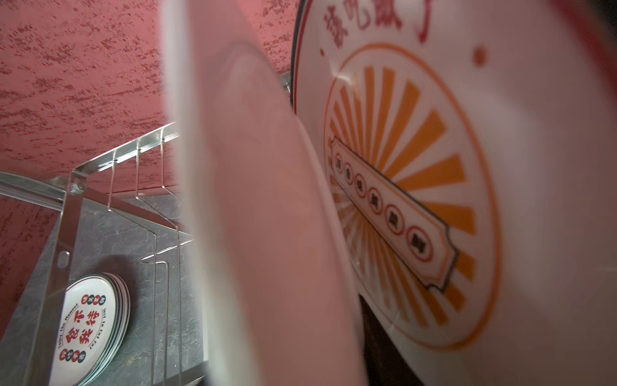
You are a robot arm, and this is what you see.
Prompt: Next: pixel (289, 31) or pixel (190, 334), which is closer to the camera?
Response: pixel (289, 31)

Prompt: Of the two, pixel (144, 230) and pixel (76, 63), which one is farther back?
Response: pixel (144, 230)

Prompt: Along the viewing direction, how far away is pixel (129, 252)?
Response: approximately 0.545 meters

